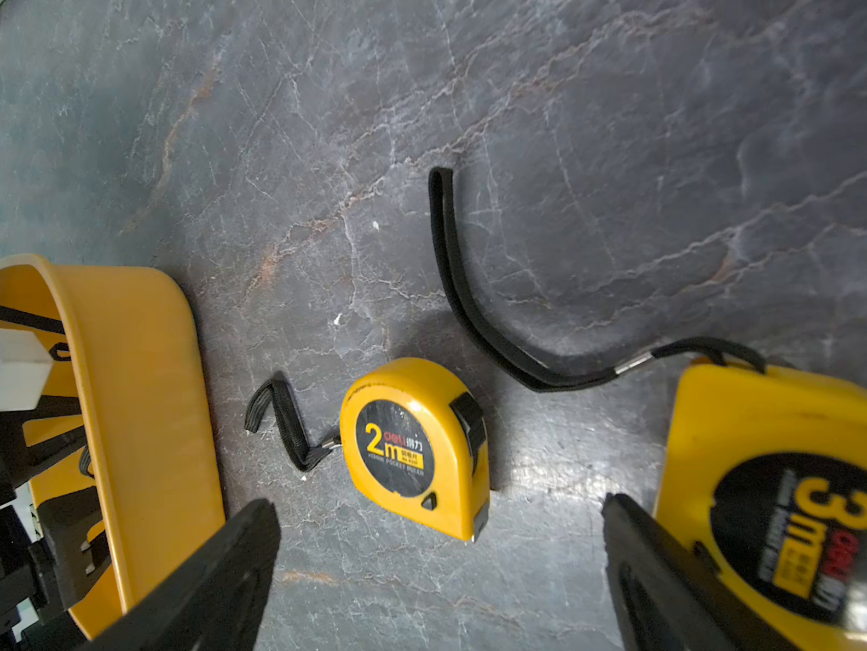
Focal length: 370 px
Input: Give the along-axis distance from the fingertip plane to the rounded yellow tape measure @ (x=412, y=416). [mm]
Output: That'd be 37 mm.
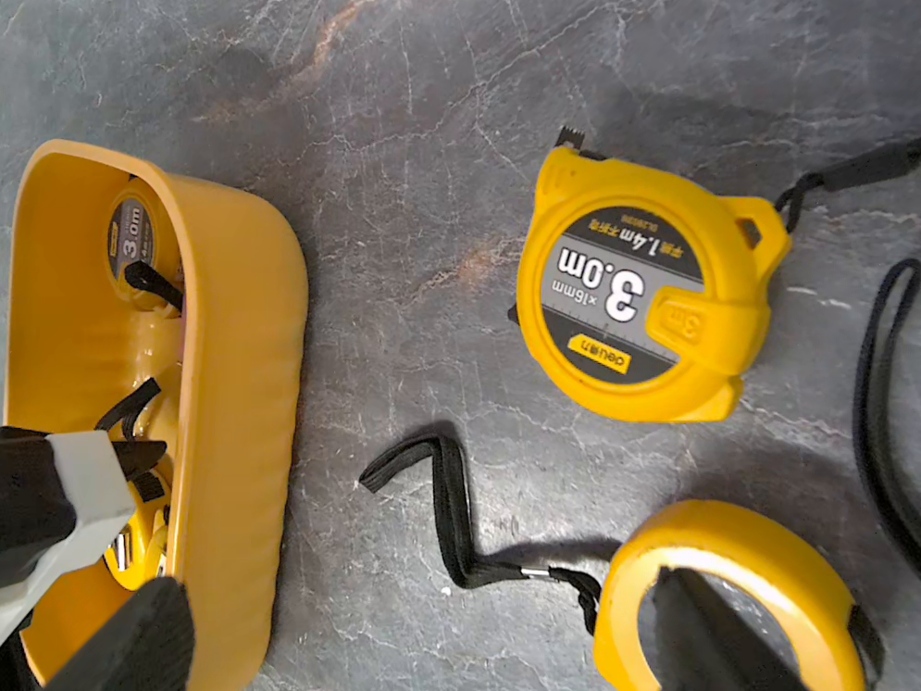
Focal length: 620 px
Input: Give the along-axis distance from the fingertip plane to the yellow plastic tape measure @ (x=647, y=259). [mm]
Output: That'd be 73 mm.
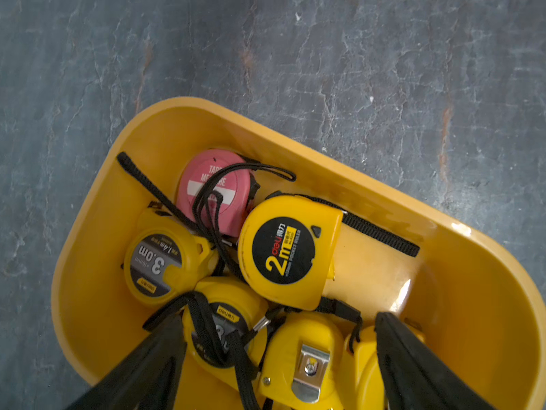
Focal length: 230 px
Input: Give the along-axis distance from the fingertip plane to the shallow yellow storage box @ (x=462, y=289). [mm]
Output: That'd be 34 mm.
